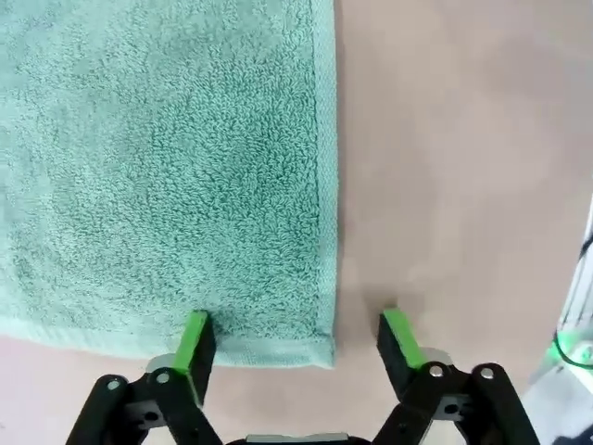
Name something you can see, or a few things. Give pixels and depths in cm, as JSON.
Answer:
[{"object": "bare table", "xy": [462, 184], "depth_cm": 12.1}]

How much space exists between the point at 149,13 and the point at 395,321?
0.153m

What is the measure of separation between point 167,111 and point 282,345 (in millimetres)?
112

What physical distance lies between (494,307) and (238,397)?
0.458 feet

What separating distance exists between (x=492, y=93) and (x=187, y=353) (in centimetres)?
14.9

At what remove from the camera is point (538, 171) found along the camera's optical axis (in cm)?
11.7

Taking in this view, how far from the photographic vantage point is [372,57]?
10.6 centimetres

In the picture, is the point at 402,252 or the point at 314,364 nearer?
the point at 402,252

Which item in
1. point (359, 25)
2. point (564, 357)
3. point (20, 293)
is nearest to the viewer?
point (359, 25)

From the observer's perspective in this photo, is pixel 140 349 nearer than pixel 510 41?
No

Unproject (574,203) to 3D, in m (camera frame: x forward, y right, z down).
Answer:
(0.120, 0.133, -0.012)

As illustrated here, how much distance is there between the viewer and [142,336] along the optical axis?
0.152 meters

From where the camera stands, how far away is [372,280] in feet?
0.448

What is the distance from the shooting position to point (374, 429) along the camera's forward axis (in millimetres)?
172

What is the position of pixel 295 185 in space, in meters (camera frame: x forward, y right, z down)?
(0.124, 0.000, -0.016)

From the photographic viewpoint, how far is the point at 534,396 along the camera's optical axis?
31.2 centimetres

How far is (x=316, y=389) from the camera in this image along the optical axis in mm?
160

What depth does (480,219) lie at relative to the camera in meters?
0.126
